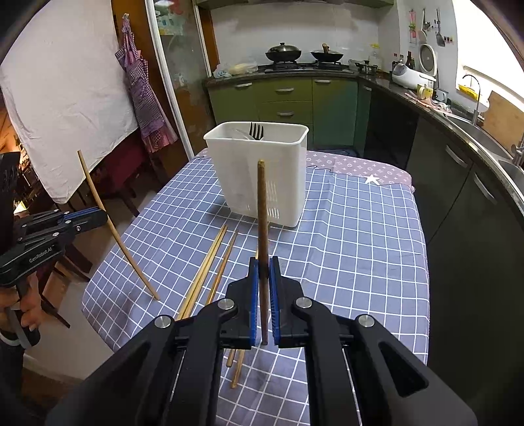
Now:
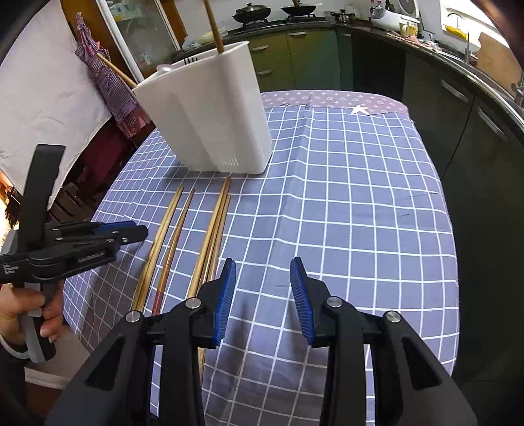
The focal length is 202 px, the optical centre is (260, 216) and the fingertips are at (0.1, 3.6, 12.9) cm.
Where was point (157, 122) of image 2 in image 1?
[216, 169]
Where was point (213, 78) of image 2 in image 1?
[282, 157]
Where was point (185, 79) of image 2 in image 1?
[258, 150]
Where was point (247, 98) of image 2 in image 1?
[299, 173]
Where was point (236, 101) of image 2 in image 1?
[293, 175]
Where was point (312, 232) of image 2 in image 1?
[328, 276]
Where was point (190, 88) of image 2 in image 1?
[259, 158]
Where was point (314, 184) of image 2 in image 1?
[332, 241]
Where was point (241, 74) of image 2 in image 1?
[300, 155]
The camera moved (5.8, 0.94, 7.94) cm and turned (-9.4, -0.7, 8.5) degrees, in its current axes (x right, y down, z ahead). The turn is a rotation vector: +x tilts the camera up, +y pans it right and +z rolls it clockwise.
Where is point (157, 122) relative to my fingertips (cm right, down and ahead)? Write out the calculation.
Match in image 1: (216, 169)
Lens distortion: too large to triangulate
Estimated depth ~ 21.6 cm
Right of the camera ~ -13.4 cm
Down from the camera ~ -12.1 cm
From the fingertips = (right, down, depth) - fingertips = (-13.4, -12.1, 21.6) - (0.1, 3.6, 12.9) = (-13.5, -15.7, 8.7) cm
Is that point where the fingertips would close? no
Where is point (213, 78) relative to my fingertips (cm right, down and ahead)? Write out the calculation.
Match in image 1: (282, 157)
Lens distortion: too large to triangulate
Estimated depth ~ 14.6 cm
Right of the camera ~ -4.2 cm
Down from the camera ~ -12.3 cm
From the fingertips = (right, down, depth) - fingertips = (-4.2, -12.3, 14.6) - (0.1, 3.6, 12.9) = (-4.3, -15.9, 1.7) cm
Is that point where the fingertips would close? no
